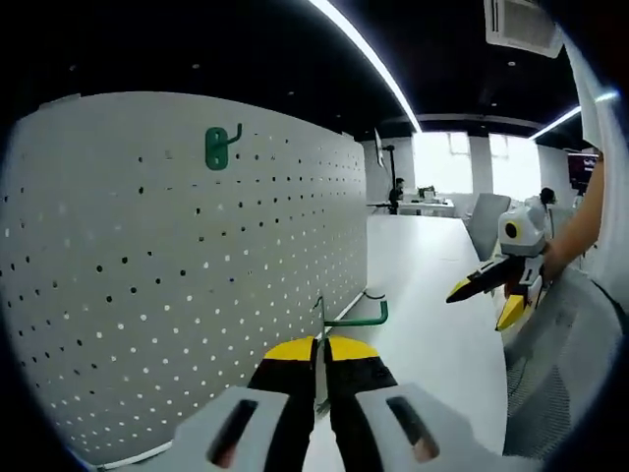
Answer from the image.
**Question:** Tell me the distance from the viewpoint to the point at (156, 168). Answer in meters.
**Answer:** 0.127 m or so.

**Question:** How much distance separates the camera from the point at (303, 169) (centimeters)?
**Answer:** Roughly 28.4 cm.

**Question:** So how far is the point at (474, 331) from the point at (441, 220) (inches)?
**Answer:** I get 57.5 in.

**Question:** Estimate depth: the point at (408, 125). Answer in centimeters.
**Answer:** 442.4 cm, roughly.

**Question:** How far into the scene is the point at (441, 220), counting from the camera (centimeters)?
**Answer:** The camera is 151.1 cm from the point at (441, 220).

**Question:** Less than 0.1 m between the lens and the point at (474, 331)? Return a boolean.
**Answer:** False

